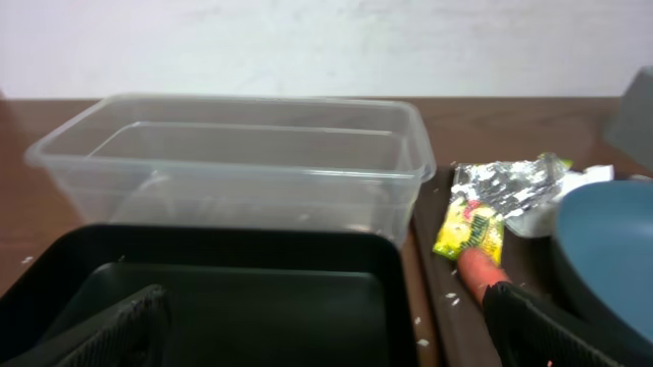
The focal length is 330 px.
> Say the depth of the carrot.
251mm.
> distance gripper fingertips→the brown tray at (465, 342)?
186mm.
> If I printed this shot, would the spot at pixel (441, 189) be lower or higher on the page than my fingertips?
Higher.
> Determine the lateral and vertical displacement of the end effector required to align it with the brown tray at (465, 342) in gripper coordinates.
Right: 97mm, down: 131mm.
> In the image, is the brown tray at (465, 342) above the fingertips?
No.
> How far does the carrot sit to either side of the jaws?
Right: 117mm.
